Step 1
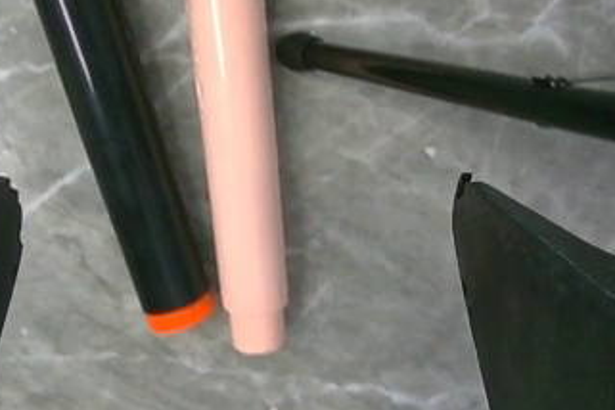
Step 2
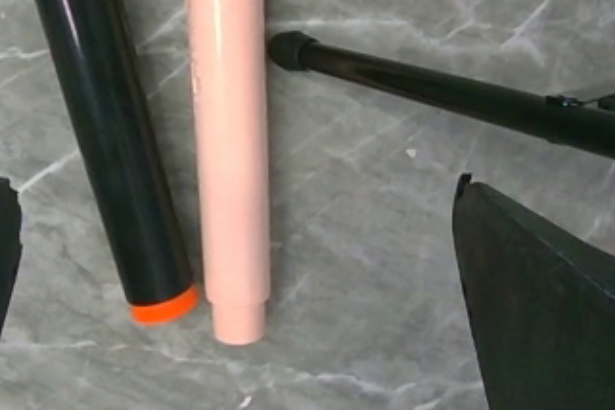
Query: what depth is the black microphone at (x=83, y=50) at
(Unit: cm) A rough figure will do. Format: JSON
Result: {"estimate_cm": 32}
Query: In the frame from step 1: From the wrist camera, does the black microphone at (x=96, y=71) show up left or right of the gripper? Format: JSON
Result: {"estimate": "left"}
